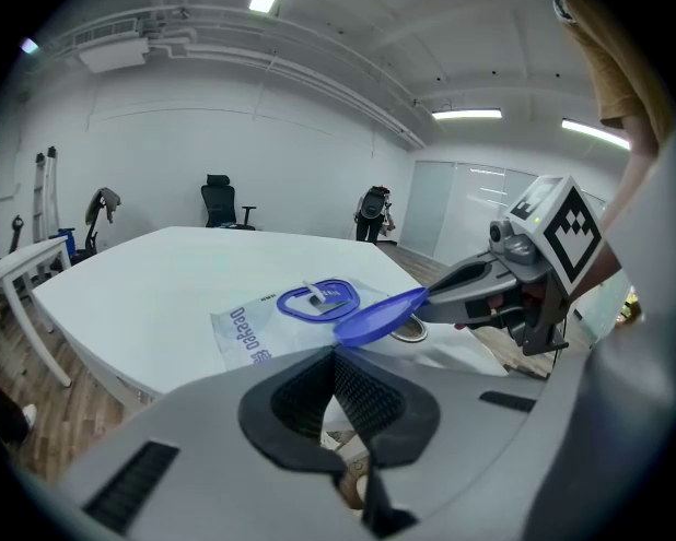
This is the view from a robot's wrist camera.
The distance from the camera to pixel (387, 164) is 354.4cm.
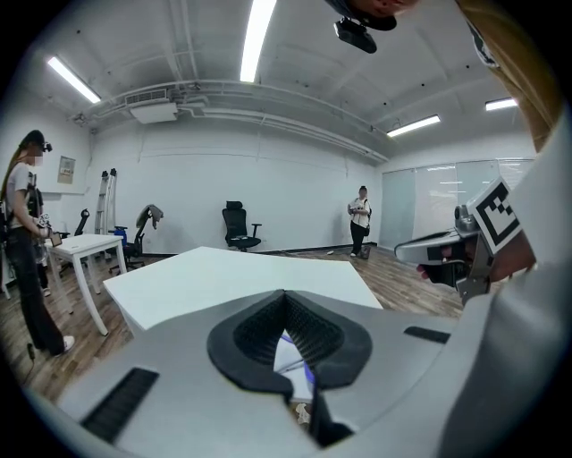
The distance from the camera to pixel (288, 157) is 291.5cm.
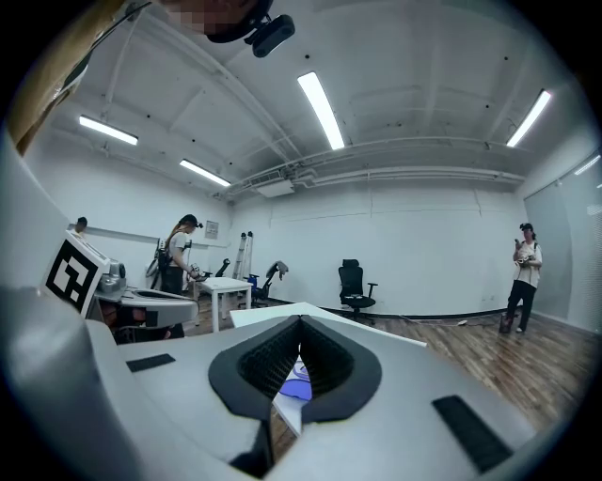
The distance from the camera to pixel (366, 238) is 277.4cm.
